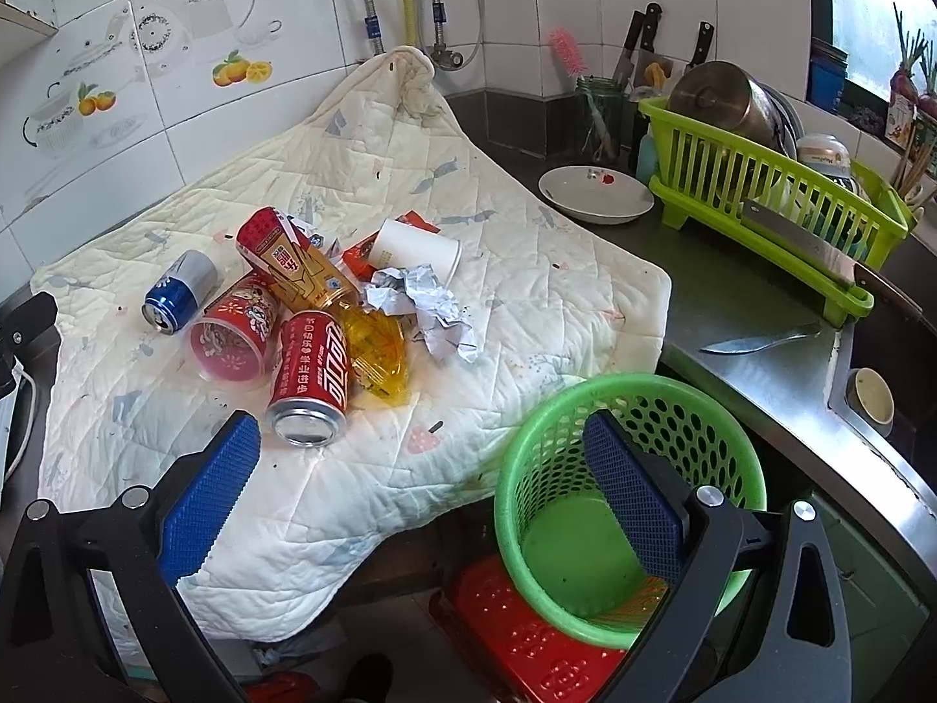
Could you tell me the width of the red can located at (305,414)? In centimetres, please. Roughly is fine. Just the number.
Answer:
6
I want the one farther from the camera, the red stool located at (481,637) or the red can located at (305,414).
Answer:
red stool
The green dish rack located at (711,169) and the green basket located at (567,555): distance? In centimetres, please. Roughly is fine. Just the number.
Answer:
55
